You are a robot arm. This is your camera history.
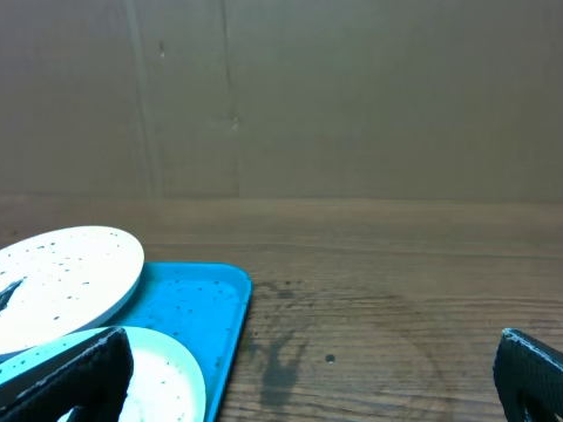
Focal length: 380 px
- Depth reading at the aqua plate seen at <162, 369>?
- 31.6 cm.
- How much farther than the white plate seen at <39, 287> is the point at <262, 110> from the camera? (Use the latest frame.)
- 17.2 cm.
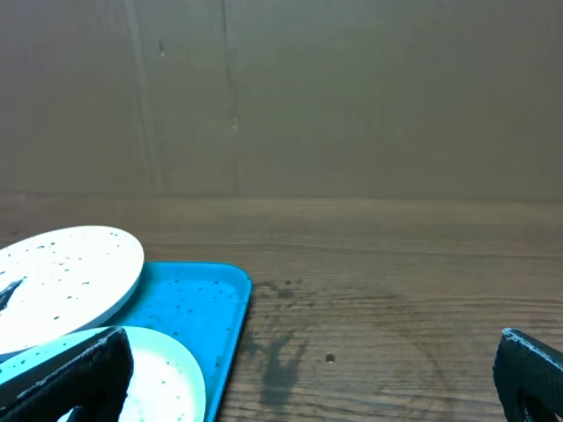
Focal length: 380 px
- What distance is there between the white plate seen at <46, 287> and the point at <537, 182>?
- 67.7 cm.
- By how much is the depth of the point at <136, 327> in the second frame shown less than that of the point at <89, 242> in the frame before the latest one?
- 13.2 cm.
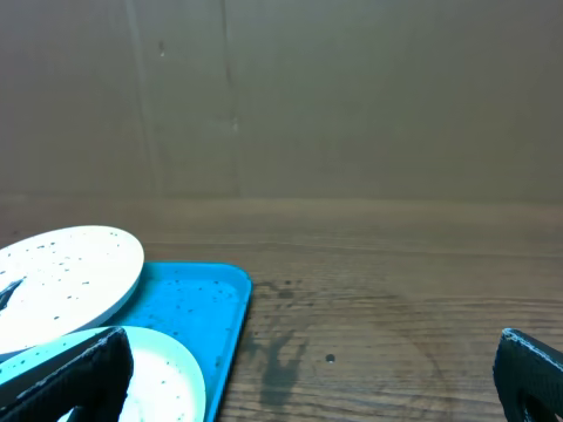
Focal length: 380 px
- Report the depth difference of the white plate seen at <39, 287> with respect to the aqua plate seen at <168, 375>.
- 10.7 cm.
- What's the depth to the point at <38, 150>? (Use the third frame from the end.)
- 68.3 cm.
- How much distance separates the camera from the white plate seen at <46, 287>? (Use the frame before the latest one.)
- 41.8 cm.
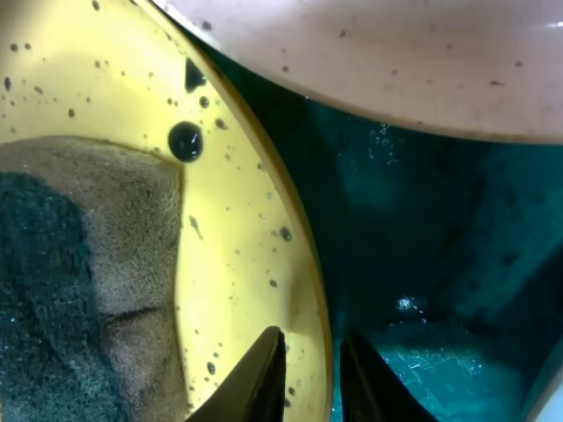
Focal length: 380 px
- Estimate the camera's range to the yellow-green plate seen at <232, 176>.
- 9.6 cm.
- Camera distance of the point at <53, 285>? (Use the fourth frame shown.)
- 9.1 cm.
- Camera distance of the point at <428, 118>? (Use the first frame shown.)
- 55.3 cm.
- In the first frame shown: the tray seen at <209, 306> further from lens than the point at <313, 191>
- No.
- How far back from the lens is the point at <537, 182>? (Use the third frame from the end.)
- 56.4 cm.
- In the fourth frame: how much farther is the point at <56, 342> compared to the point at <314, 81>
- 3.1 cm.
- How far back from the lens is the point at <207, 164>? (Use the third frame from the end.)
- 64.4 cm.
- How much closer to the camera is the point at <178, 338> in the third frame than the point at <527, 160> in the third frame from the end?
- 19.9 cm.
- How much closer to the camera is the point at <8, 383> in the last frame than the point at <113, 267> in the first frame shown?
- 33.6 cm.
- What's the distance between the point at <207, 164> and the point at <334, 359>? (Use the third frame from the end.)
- 41.6 cm.
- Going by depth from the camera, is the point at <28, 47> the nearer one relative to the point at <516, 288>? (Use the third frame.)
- No.
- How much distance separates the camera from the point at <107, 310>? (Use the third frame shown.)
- 35.5 cm.
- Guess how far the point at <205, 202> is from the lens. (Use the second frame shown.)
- 63.8 cm.
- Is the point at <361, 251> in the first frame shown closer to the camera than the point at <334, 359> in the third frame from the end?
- No.
